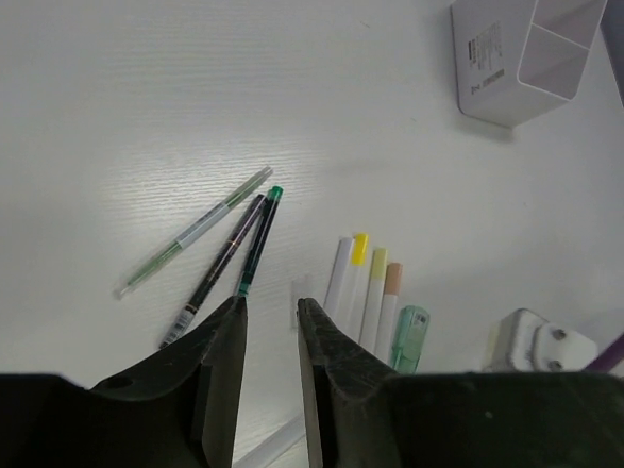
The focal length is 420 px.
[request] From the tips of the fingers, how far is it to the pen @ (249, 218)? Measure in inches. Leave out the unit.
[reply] 7
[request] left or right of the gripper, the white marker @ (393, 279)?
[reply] right
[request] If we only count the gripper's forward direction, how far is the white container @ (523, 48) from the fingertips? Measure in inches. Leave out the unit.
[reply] 12
